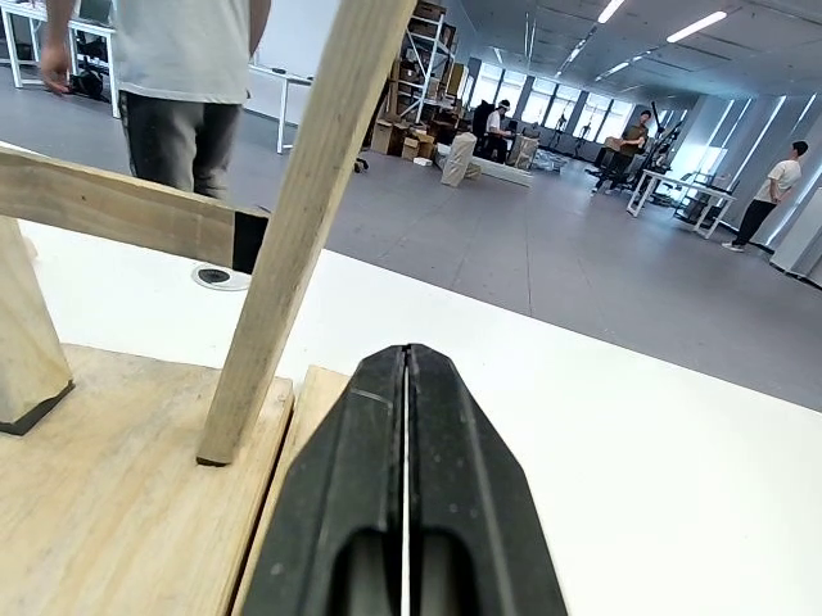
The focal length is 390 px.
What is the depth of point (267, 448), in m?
0.20
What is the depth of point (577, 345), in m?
0.43
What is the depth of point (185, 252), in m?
0.15
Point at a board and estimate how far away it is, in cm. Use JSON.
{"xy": [118, 526], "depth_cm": 15.2}
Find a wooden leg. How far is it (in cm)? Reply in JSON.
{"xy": [369, 26], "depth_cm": 11.2}
